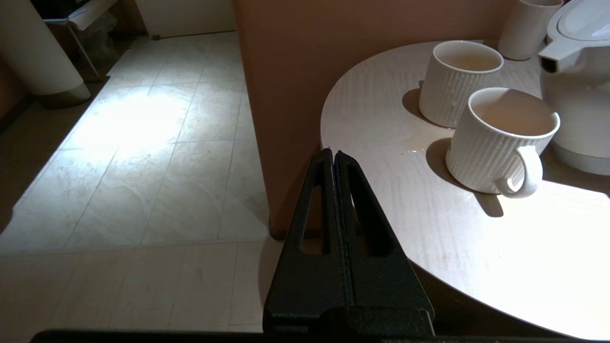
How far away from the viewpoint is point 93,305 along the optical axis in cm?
114.3

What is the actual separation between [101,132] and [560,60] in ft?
7.014

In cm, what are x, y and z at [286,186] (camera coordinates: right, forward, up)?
(-6.2, 104.8, -4.2)

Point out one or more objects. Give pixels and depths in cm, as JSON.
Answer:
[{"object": "spout", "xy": [553, 59], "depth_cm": 30.5}]

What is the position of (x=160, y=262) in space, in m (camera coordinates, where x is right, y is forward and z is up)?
(-0.587, 1.252, -0.357)

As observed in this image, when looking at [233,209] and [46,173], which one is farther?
[46,173]

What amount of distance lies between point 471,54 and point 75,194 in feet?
5.825

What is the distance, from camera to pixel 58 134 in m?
1.852

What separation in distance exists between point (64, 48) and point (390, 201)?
8.443 feet

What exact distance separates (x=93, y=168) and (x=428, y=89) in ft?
5.798

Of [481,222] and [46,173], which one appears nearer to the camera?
[481,222]

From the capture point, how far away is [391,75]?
57.6cm

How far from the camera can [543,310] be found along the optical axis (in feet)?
0.897

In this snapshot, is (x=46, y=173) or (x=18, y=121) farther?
(x=18, y=121)

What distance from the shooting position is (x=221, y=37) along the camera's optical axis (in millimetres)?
2631

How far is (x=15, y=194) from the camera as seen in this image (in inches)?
60.61

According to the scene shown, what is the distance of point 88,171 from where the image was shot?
1630 millimetres

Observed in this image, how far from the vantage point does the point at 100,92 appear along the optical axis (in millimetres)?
2139
